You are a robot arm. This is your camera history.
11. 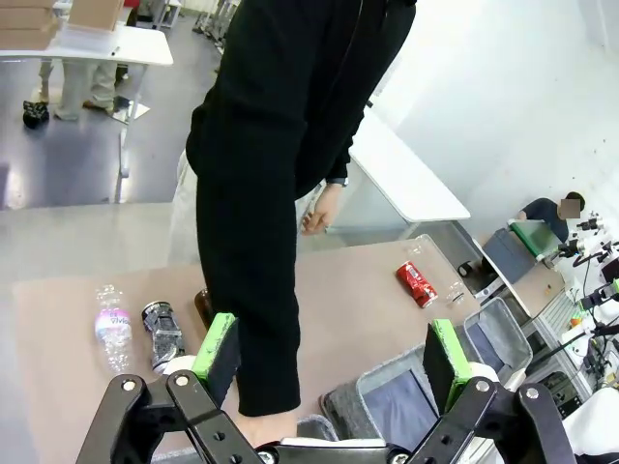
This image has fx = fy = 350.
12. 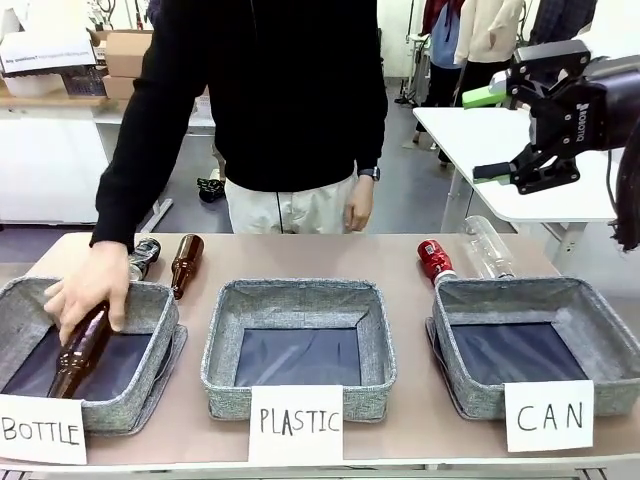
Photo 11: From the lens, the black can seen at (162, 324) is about forty-nine centimetres away.
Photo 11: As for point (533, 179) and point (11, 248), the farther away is point (533, 179).
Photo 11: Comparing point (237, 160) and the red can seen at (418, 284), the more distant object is the red can seen at (418, 284).
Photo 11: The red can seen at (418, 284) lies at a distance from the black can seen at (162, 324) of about sixty-five centimetres.
